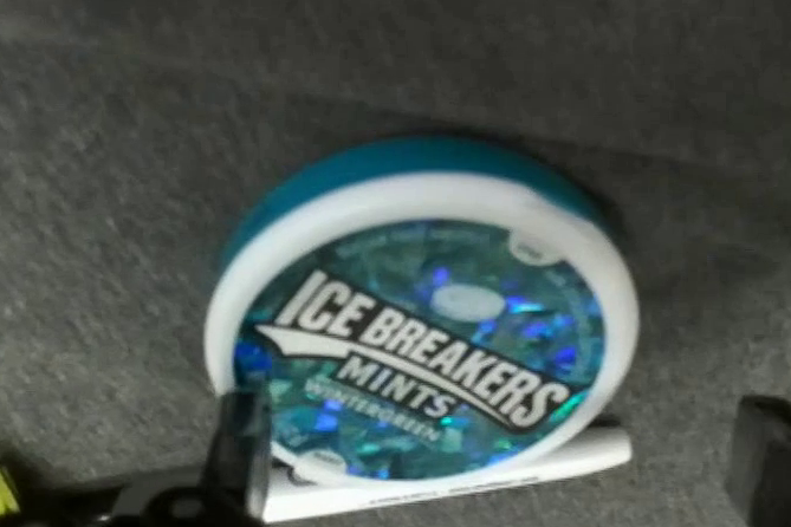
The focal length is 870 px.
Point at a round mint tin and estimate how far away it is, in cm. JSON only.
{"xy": [417, 342], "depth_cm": 15.7}
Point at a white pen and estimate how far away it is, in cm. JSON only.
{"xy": [441, 486], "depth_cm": 18.8}
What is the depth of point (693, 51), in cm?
13.7
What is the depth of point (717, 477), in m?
0.22
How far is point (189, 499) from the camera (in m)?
0.12
